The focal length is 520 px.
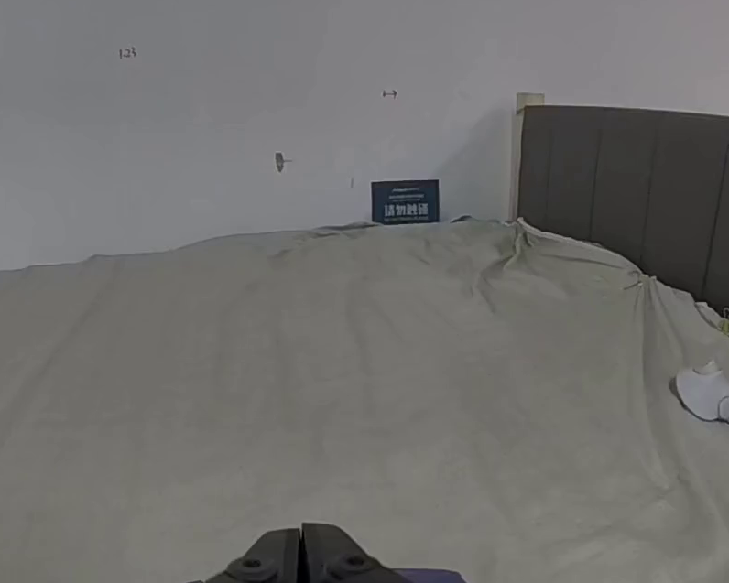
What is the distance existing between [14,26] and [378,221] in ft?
3.326

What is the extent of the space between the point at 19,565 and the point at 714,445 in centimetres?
60.2

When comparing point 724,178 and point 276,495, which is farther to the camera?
point 724,178

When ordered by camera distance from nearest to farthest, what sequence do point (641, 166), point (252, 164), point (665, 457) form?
point (665, 457), point (641, 166), point (252, 164)

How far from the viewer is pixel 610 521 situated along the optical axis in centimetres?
35.1

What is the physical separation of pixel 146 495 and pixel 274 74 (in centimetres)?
100.2

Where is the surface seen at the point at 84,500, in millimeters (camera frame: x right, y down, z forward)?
(-223, 169, 357)

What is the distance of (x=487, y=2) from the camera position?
117.7cm

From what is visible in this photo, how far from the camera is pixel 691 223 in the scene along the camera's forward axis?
692mm

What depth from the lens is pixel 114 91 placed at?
3.399 ft

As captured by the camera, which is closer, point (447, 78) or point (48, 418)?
point (48, 418)

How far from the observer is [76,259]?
3.691 ft

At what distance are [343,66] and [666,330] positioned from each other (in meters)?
0.900

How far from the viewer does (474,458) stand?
427mm

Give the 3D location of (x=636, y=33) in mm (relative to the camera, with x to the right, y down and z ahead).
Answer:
(813, -755, 1294)

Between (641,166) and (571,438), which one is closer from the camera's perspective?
(571,438)

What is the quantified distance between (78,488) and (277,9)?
1.076 meters

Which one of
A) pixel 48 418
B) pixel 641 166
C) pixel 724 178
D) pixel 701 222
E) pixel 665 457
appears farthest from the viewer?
pixel 641 166

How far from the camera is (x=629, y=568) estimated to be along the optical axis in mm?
306

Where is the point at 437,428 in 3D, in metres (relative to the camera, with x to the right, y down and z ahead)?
(0.069, 0.126, 0.468)

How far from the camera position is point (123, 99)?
1.047 meters

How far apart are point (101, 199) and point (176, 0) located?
0.497m

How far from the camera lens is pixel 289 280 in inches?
33.77
